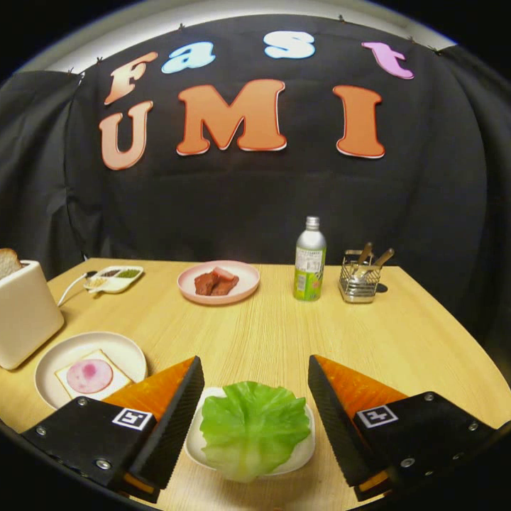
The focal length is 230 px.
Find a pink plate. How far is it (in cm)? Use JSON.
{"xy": [245, 272], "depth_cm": 61.1}
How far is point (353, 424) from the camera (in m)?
0.06
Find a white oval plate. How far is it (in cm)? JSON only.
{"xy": [125, 353], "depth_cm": 29.2}
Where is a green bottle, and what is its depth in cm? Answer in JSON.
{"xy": [311, 240], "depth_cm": 42.9}
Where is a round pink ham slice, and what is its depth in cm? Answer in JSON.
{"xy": [91, 371], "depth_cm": 22.4}
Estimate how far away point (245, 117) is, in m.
0.59
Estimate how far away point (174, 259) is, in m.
0.86
